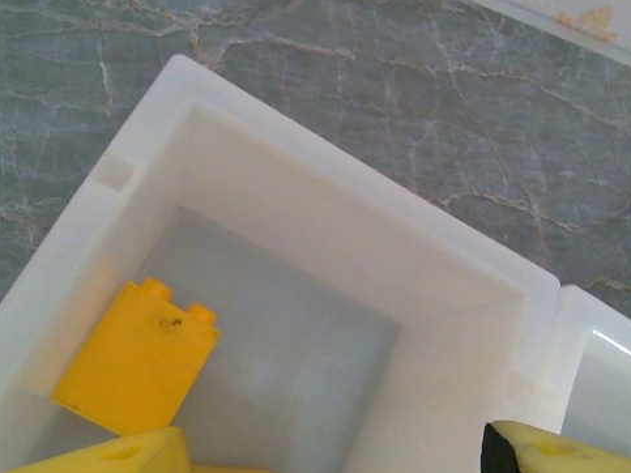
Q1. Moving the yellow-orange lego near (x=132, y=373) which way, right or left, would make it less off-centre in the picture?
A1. right

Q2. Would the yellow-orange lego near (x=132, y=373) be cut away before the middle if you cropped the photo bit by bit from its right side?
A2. no

